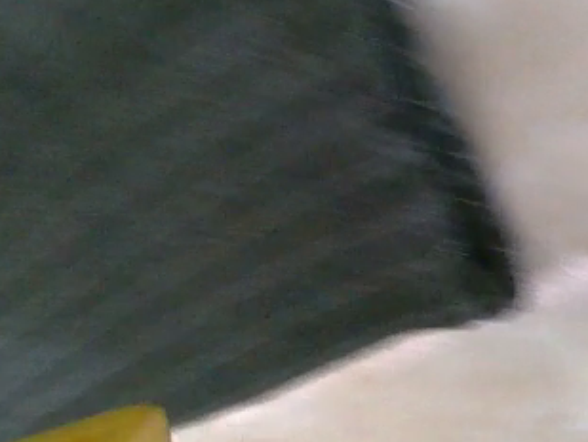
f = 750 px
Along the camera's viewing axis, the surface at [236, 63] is 15.9 centimetres out.
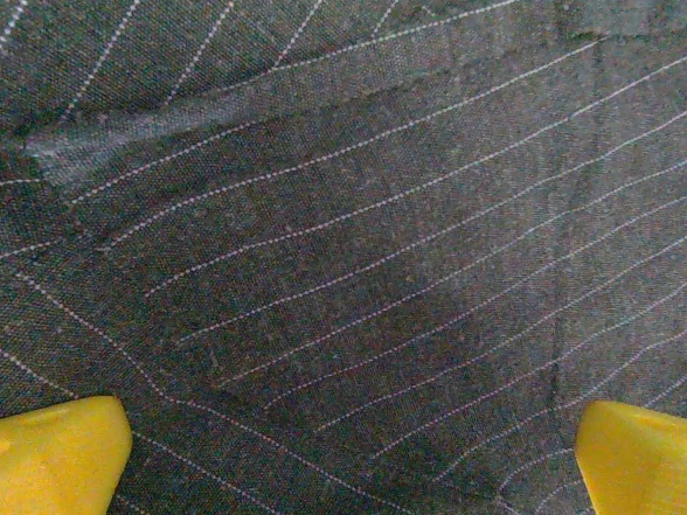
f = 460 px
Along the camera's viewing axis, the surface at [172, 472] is 9.7 centimetres out.
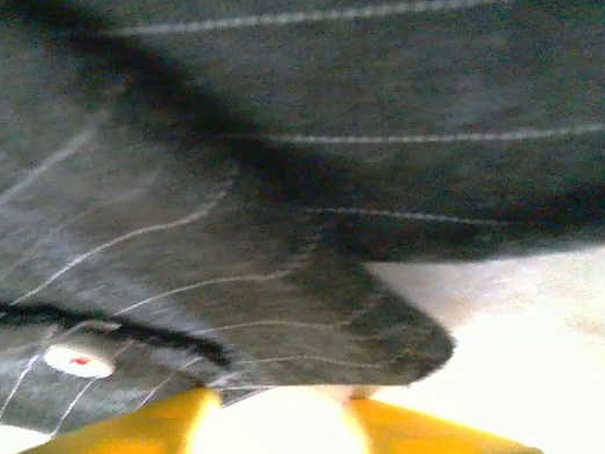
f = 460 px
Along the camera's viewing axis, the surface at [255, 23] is 4.7 centimetres out.
